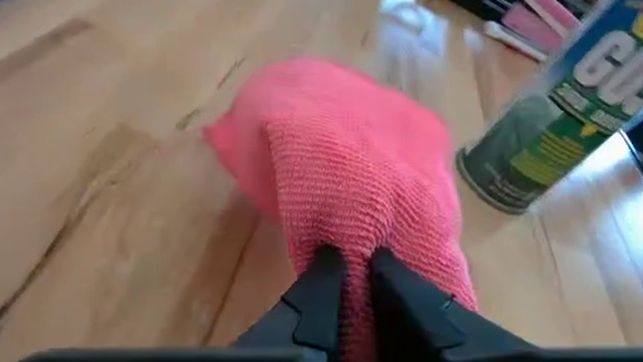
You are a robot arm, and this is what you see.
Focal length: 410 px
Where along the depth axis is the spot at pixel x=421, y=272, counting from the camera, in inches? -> The camera is 4.1 in from the spot at pixel x=421, y=272.
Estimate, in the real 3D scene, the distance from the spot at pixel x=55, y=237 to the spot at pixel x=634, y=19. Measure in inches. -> Approximately 11.6 in.
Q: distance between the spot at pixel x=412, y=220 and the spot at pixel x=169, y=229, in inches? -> Roughly 4.7 in.
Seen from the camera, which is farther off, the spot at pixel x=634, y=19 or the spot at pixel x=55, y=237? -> It's the spot at pixel x=634, y=19.
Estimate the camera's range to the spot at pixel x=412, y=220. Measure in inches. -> Maybe 4.3 in.
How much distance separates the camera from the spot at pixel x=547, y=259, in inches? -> About 11.1 in.
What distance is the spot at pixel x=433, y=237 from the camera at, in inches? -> It's 4.3 in away.
